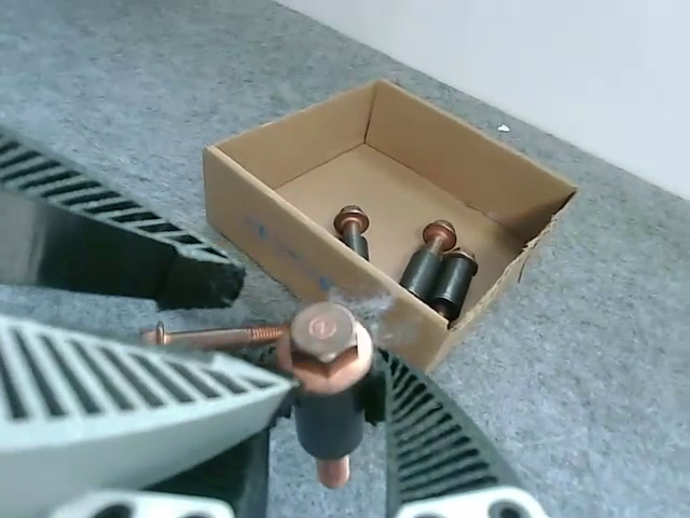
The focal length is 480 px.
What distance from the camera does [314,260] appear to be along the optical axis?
8.84 inches

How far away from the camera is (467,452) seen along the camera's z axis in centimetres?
8.6

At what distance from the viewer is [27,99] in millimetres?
330

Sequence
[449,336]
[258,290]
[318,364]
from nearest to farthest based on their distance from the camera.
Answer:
[318,364] → [449,336] → [258,290]

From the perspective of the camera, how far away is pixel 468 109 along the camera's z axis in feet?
1.453

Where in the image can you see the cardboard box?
(284, 236)

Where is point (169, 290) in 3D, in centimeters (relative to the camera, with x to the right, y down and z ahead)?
(-4.1, 0.7, 10.7)

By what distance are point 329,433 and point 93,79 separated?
1.170 ft

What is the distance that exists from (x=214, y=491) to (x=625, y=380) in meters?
0.240

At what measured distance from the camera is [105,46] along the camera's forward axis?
402mm

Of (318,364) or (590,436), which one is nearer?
(318,364)

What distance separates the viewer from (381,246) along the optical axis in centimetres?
28.8

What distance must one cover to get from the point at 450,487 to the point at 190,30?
481 mm

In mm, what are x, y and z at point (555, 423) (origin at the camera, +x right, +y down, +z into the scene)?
(92, 76, 227)

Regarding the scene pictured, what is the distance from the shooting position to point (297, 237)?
22.6 cm

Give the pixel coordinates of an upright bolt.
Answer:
[325,340]

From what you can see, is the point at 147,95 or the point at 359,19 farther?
the point at 359,19

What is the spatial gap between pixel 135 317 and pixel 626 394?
24.4 centimetres

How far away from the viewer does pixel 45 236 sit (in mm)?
89
